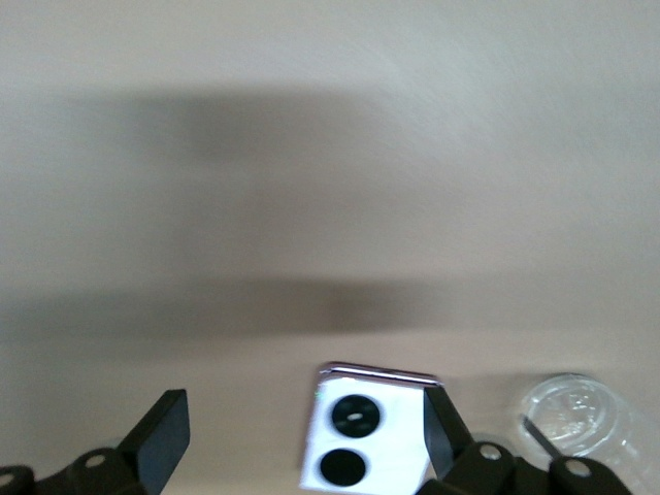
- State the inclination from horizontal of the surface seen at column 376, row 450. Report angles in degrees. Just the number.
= 1
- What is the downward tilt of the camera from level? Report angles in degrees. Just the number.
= 71
